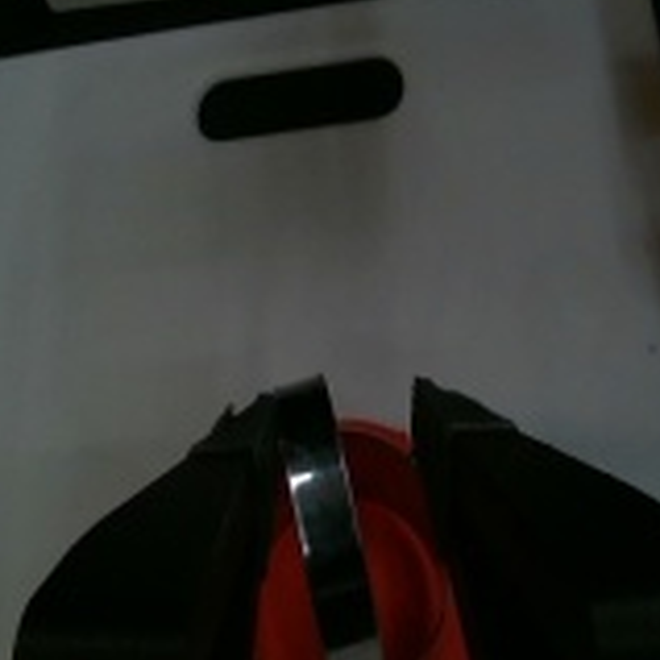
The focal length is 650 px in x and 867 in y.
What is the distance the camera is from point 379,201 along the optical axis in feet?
0.83

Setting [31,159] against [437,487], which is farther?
[31,159]

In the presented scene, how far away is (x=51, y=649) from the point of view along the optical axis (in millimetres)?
70

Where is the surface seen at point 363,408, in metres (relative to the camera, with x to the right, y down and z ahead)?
(0.012, 0.021, 0.231)

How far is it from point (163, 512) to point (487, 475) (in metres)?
0.05

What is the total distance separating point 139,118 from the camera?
0.28m

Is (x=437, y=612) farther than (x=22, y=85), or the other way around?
(x=22, y=85)

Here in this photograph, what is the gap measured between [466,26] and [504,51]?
0.02 metres

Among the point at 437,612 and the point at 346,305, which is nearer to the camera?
the point at 437,612

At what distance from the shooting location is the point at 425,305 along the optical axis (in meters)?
0.24

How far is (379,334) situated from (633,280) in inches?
3.60

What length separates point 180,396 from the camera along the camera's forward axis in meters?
0.24

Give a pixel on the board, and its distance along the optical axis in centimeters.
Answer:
(321, 267), 24.8 centimeters

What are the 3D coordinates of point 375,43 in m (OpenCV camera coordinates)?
(0.019, -0.090, 0.275)

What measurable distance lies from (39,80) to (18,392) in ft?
0.36

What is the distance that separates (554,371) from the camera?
0.749 ft

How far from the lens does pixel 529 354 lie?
0.757 feet

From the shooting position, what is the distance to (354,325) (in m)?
0.24
